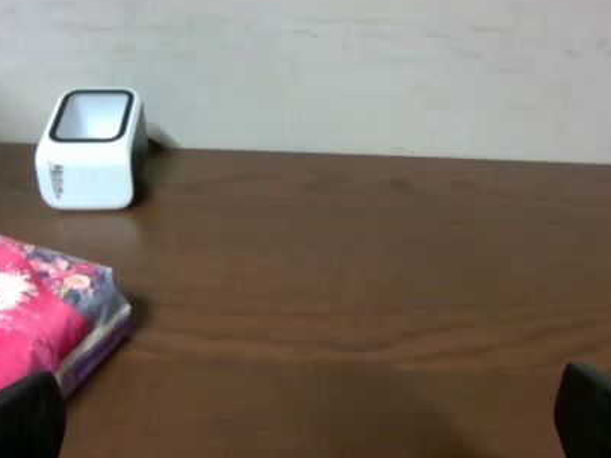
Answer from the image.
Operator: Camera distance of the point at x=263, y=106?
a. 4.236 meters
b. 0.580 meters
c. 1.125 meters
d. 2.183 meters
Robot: b. 0.580 meters
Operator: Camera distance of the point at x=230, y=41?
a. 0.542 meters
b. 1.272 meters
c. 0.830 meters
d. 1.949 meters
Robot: a. 0.542 meters
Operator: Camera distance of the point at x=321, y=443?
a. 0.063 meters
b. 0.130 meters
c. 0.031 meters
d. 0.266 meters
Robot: d. 0.266 meters
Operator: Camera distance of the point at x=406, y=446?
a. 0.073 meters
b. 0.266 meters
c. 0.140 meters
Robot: b. 0.266 meters
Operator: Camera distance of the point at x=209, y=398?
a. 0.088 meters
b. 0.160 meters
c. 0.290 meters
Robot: c. 0.290 meters
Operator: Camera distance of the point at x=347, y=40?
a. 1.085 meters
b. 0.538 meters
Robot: b. 0.538 meters
